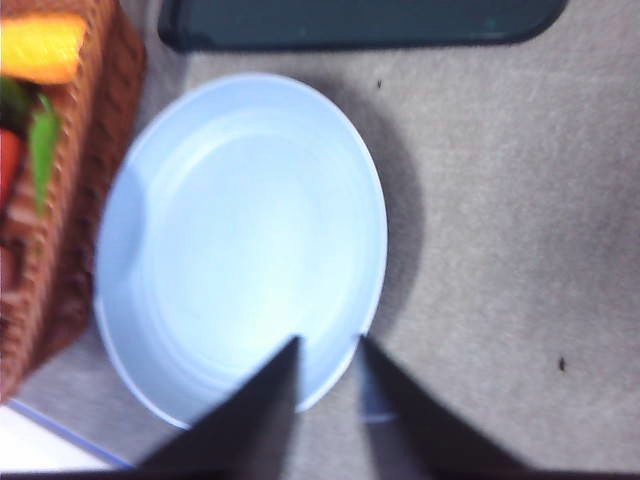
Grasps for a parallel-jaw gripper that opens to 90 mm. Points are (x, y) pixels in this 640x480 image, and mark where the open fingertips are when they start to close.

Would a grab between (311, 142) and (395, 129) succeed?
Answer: No

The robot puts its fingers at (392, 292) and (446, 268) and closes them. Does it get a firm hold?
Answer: No

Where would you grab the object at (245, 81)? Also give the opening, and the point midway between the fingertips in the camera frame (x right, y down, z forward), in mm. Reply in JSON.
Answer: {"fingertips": [[257, 131], [272, 72]], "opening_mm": 37, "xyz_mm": [-39, -83, 275]}

